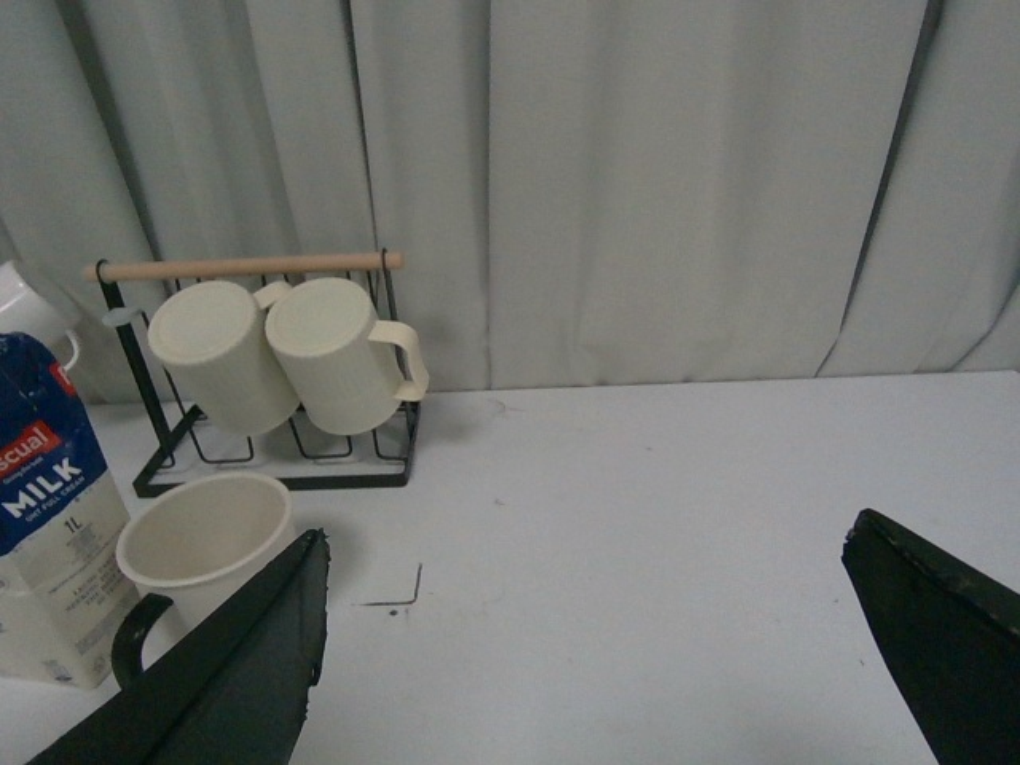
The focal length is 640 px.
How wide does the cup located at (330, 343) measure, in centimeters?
Just about 8.5 cm.

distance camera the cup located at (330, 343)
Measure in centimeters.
Roughly 42.2 cm.

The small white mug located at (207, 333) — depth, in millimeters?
Depth: 426 mm.

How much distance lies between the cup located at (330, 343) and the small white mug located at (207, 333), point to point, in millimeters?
Estimated: 85 mm.

